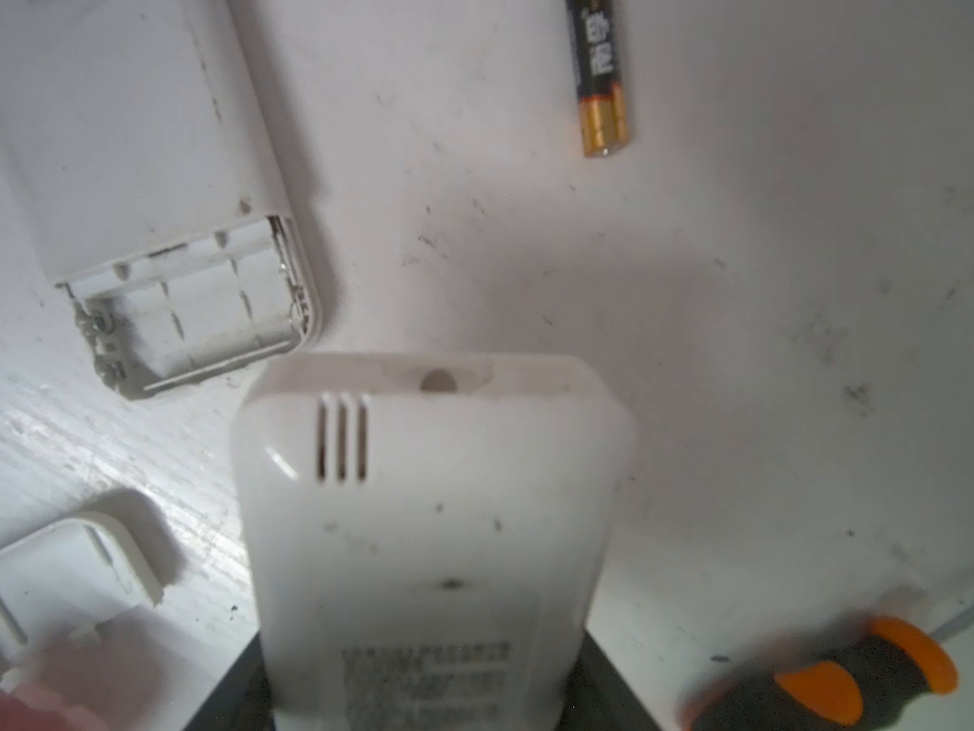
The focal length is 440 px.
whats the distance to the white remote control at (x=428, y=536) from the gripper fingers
about 49mm
